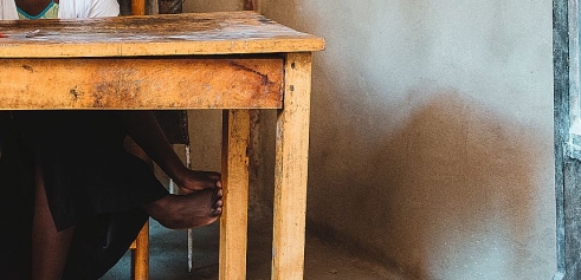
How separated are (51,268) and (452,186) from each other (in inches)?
48.2

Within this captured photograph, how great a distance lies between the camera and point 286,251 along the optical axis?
1998 mm

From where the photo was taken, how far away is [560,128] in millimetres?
2005

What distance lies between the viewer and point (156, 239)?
145 inches

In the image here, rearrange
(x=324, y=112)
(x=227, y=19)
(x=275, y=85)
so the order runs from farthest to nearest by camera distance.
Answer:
(x=324, y=112), (x=227, y=19), (x=275, y=85)

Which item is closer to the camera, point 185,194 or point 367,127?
point 185,194

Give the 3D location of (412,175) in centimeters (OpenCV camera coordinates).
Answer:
(38, 11, 308)

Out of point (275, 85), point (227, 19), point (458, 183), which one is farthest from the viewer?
point (458, 183)

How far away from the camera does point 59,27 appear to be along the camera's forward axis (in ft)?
7.07

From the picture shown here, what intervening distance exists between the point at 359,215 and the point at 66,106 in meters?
1.77

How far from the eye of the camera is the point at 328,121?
140 inches

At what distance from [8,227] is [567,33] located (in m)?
1.52

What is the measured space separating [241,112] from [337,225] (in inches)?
50.5

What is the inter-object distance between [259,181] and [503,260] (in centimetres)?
163

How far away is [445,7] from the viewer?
285 cm

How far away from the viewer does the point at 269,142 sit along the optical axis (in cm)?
413

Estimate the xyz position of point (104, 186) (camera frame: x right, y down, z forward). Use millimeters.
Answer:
(-473, 119, 2363)

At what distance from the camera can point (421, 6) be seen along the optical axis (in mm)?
2965

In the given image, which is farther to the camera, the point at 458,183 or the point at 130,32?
the point at 458,183

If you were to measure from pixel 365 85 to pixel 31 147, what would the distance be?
1293 millimetres

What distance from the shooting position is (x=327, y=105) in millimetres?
3549

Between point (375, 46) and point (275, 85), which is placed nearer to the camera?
point (275, 85)

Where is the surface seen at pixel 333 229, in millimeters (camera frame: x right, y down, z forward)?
(155, 336, 3585)
